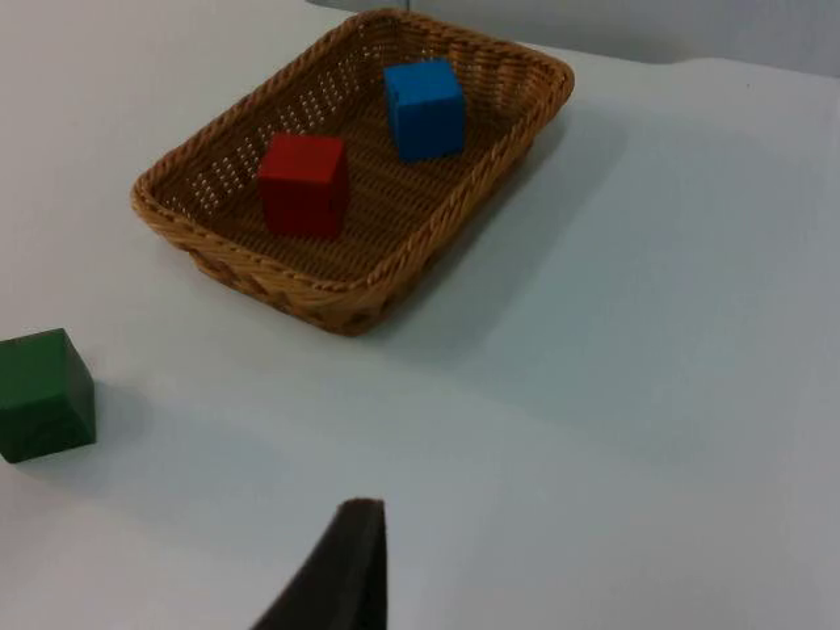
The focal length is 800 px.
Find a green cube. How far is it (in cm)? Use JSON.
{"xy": [42, 395], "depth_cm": 42.9}
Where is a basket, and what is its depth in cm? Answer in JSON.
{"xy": [433, 236], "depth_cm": 47.8}
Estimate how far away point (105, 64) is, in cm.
73.2
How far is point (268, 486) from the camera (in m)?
0.442
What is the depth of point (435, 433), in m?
0.461
